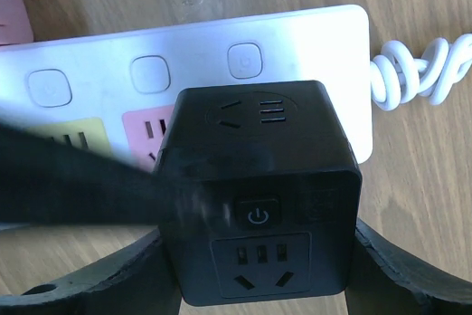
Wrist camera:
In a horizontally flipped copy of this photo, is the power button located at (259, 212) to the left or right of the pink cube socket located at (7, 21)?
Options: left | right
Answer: left
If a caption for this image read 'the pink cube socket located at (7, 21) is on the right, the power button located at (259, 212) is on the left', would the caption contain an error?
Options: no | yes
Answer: yes
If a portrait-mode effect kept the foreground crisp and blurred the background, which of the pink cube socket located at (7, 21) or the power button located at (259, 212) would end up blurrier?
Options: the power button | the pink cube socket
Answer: the pink cube socket
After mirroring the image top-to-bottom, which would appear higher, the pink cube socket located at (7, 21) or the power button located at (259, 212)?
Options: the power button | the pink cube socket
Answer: the power button
